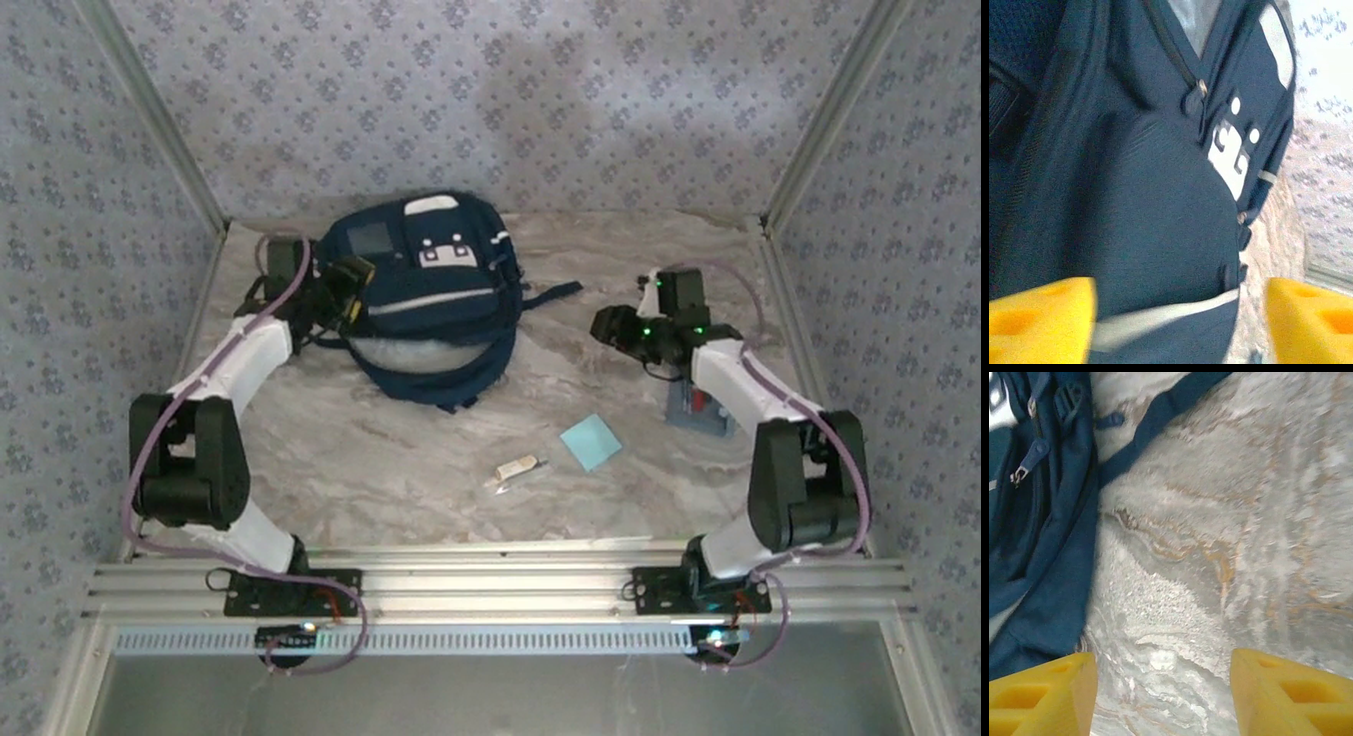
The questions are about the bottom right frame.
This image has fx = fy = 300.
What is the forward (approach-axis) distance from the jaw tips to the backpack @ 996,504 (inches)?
6.7 inches

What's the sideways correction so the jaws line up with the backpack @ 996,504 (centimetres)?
13.7 centimetres to the left

